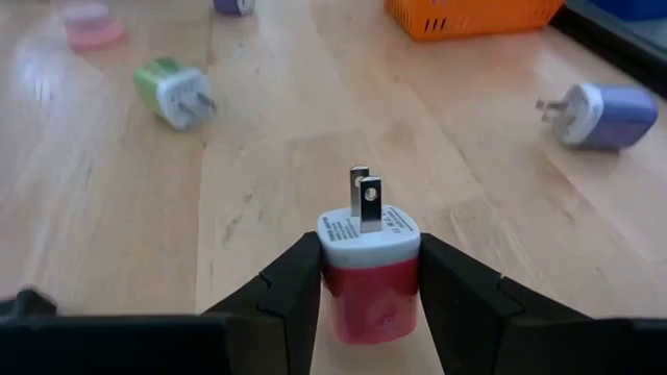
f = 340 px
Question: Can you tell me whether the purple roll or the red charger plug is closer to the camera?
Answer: The red charger plug, it seems.

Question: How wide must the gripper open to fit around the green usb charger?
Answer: Roughly 3.7 centimeters.

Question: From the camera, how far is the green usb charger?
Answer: About 18.4 centimeters from the camera.

